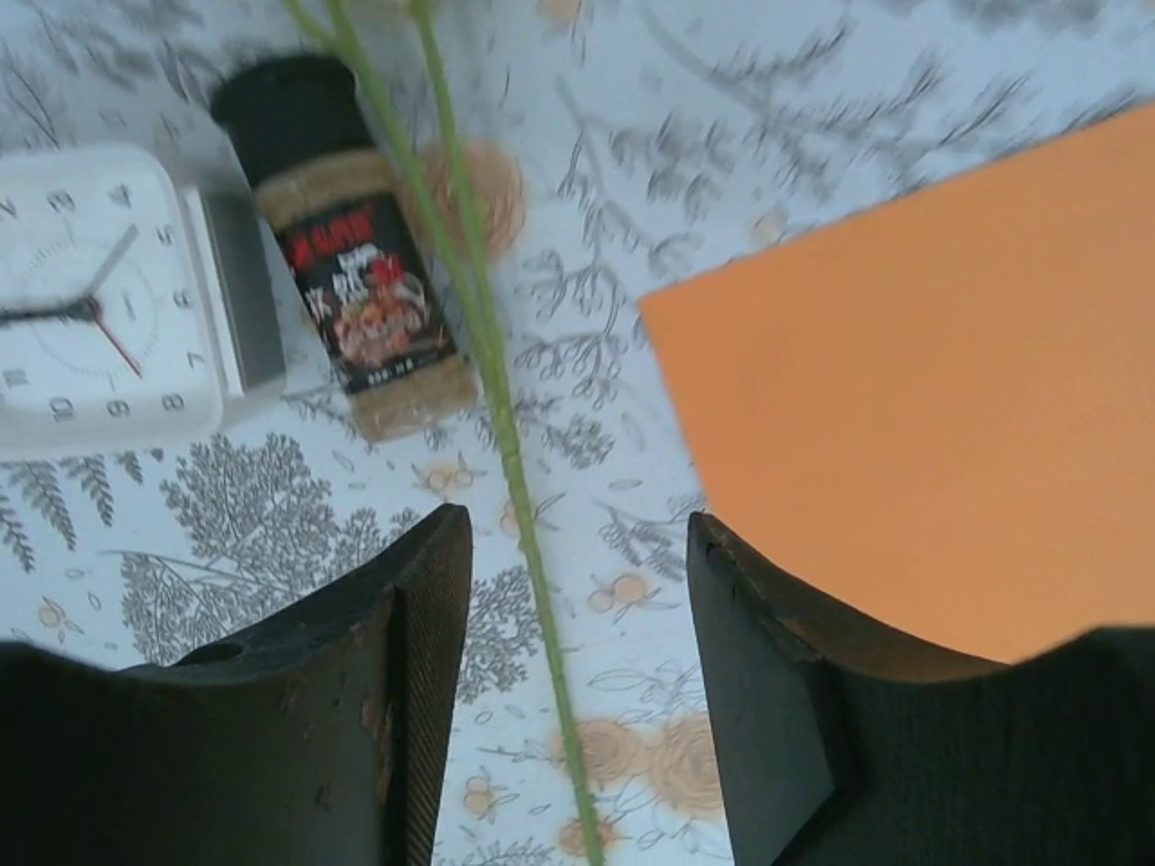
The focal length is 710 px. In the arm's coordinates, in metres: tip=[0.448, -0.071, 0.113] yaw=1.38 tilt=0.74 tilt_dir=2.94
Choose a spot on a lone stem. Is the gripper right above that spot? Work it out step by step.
Lone stem: pixel (520, 479)
Where the gripper would land: (576, 452)
Offset right in the picture ≈ -0.018 m
Offset up in the picture ≈ -0.010 m
Picture right, in the arm's axes = (cos(yaw), sin(yaw)) = (cos(1.38), sin(1.38)) = (0.190, 0.982)
Picture up, in the arm's axes = (-sin(yaw), cos(yaw)) = (-0.982, 0.190)
Move = offset right × picture right + offset up × picture up = -0.018 × (0.190, 0.982) + (-0.010) × (-0.982, 0.190) = (0.006, -0.020) m
Target = tip + move = (0.448, -0.071) + (0.006, -0.020) = (0.454, -0.091) m
Distance to move = √(0.006² + (-0.020)²) = 0.021 m
Lined up (within 0.02 m)? 0.021 ≥ 0.02, so no
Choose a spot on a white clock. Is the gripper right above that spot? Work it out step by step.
White clock: pixel (100, 300)
Where the gripper would land: (576, 452)
Offset right in the picture ≈ -0.139 m
Offset up in the picture ≈ 0.051 m
Picture right, in the arm's axes = (cos(yaw), sin(yaw)) = (cos(1.38), sin(1.38)) = (0.190, 0.982)
Picture up, in the arm's axes = (-sin(yaw), cos(yaw)) = (-0.982, 0.190)
Move = offset right × picture right + offset up × picture up = -0.139 × (0.190, 0.982) + 0.051 × (-0.982, 0.190) = (-0.076, -0.127) m
Target = tip + move = (0.448, -0.071) + (-0.076, -0.127) = (0.372, -0.198) m
Distance to move = √((-0.076)² + (-0.127)²) = 0.148 m
Lined up (within 0.02 m)? 0.148 ≥ 0.02, so no
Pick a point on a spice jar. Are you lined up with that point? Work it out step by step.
Spice jar: pixel (345, 246)
Where the gripper would land: (576, 452)
Offset right in the picture ≈ -0.062 m
Offset up in the picture ≈ 0.063 m
Picture right, in the arm's axes = (cos(yaw), sin(yaw)) = (cos(1.38), sin(1.38)) = (0.190, 0.982)
Picture up, in the arm's axes = (-sin(yaw), cos(yaw)) = (-0.982, 0.190)
Move = offset right × picture right + offset up × picture up = -0.062 × (0.190, 0.982) + 0.063 × (-0.982, 0.190) = (-0.074, -0.049) m
Target = tip + move = (0.448, -0.071) + (-0.074, -0.049) = (0.374, -0.120) m
Distance to move = √((-0.074)² + (-0.049)²) = 0.089 m
Lined up (within 0.02 m)? 0.089 ≥ 0.02, so no
